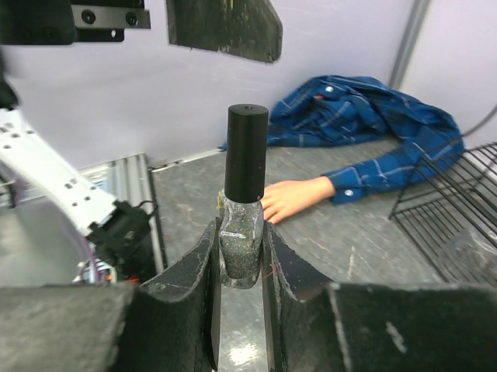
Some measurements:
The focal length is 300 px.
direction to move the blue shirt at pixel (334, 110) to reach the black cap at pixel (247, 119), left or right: left
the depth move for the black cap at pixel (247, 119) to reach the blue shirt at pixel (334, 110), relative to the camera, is farther
